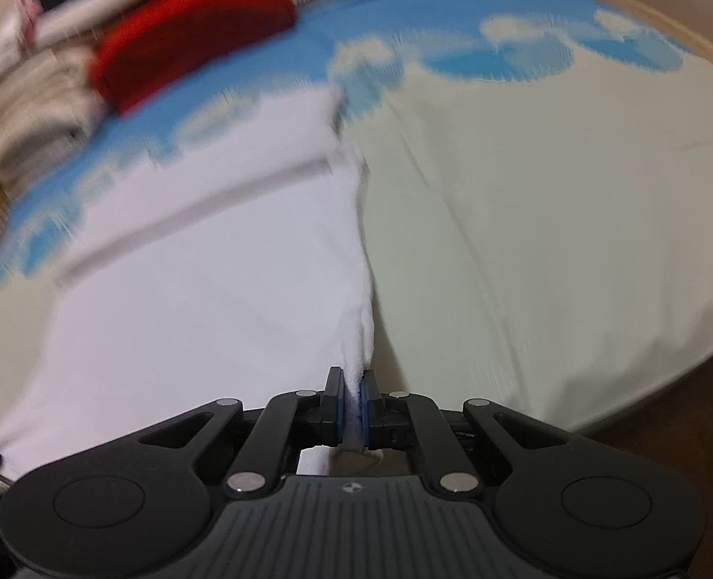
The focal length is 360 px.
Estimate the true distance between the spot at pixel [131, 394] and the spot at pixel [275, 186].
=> 253 mm
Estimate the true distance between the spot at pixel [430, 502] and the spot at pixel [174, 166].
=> 565 mm
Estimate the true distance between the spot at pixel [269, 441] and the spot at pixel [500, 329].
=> 187 mm
